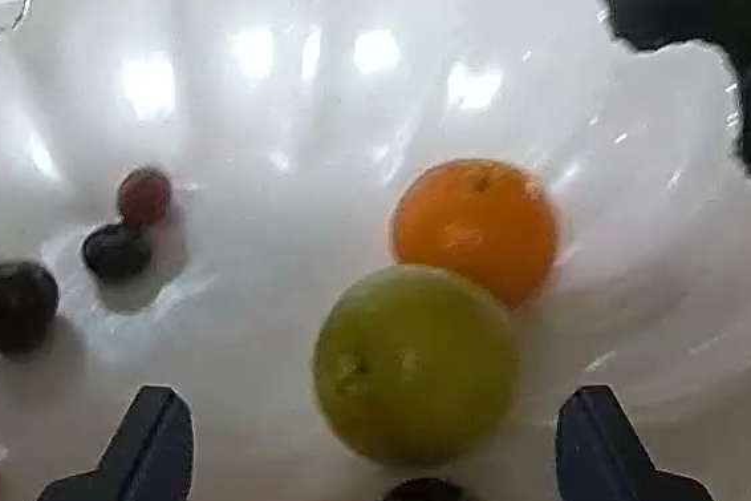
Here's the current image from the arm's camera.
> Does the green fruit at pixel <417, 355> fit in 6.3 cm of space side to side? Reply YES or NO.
YES.
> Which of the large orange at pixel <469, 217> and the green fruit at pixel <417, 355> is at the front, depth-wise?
The green fruit.
